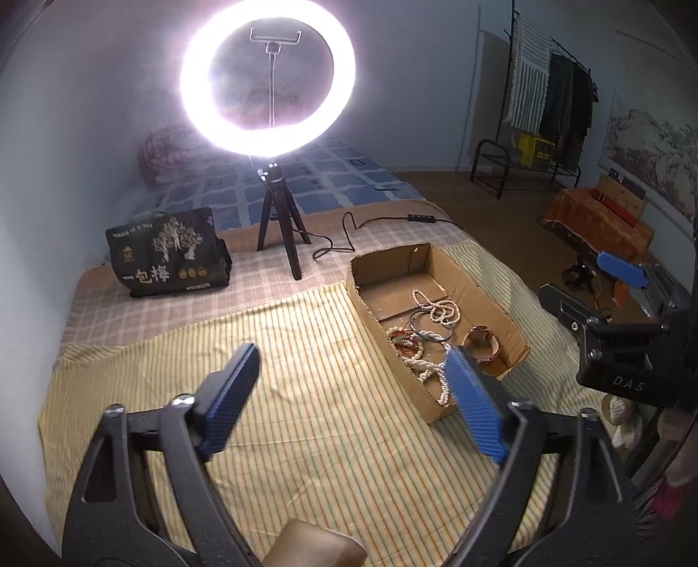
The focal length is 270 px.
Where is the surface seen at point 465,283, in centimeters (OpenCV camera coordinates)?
(18.5, 1.3, 40.2)

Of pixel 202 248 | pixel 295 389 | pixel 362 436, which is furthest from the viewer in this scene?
pixel 202 248

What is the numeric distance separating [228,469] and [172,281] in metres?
0.331

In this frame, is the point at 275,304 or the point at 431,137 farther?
the point at 431,137

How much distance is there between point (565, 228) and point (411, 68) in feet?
4.870

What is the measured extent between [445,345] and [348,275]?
6.84 inches

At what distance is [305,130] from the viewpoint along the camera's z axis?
0.370 m

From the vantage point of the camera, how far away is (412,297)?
434 mm

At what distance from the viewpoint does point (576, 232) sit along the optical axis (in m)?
1.212

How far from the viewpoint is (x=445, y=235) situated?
0.604 metres

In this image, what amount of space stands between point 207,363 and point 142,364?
4.61 inches

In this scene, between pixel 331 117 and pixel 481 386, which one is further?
pixel 331 117

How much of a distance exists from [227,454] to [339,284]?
12.72 inches

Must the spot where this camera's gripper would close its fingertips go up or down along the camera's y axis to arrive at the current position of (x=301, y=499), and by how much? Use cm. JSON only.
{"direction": "down", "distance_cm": 20.4}

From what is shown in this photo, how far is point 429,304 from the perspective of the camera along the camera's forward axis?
1.391ft

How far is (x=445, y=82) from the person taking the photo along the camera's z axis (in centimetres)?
154.8

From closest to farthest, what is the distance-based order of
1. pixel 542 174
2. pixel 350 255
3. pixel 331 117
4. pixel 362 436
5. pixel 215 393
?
pixel 215 393 → pixel 362 436 → pixel 331 117 → pixel 350 255 → pixel 542 174

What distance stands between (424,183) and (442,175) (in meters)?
0.292

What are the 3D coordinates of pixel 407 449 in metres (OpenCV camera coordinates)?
(0.066, 0.200, 0.256)

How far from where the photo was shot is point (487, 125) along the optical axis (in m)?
1.870

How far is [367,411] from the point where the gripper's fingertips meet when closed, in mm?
209

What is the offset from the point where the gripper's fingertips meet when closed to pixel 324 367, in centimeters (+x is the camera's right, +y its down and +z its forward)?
(-3.3, 8.7, 21.1)

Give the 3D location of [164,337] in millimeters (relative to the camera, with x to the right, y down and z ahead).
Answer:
(-297, 100, 349)

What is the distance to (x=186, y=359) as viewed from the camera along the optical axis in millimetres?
326

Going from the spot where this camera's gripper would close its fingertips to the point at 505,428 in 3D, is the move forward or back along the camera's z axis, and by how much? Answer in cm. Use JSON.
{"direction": "back", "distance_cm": 6.9}

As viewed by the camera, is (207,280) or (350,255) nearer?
(207,280)

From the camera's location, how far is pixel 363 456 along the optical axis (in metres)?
0.251
